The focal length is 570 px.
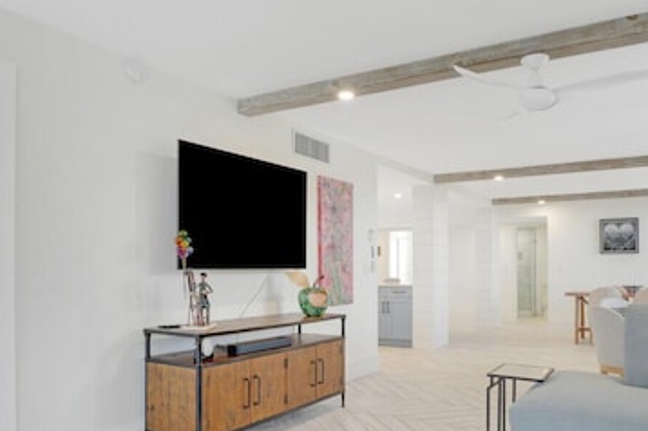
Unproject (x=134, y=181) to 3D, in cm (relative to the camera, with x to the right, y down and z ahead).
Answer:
(-119, -20, 361)

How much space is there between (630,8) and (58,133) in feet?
10.1

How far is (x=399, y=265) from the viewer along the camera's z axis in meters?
13.7

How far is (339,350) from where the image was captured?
4.59m

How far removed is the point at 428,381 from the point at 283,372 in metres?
2.22

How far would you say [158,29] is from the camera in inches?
127

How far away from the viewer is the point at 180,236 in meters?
3.60

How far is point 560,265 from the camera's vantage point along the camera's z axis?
10.9 metres

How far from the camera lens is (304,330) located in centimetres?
529

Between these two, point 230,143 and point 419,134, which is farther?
point 419,134

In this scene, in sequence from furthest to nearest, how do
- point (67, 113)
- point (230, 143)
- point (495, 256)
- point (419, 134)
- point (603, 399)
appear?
1. point (495, 256)
2. point (419, 134)
3. point (230, 143)
4. point (67, 113)
5. point (603, 399)

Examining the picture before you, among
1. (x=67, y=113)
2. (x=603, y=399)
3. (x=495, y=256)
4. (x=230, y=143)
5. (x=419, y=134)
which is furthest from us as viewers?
(x=495, y=256)

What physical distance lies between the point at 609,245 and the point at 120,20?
32.3ft

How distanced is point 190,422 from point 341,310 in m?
2.60

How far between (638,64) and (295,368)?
3.04 m

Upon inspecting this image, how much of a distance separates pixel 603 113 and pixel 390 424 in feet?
10.2

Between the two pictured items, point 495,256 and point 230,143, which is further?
point 495,256

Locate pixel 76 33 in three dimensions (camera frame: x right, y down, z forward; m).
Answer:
(-1.37, -1.00, 3.26)

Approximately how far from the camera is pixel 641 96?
4445 millimetres

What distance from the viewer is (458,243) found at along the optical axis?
12287 mm

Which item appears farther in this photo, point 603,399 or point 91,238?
point 91,238

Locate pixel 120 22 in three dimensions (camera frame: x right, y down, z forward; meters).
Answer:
(-1.09, -1.02, 3.14)

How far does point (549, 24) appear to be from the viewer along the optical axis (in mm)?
3178
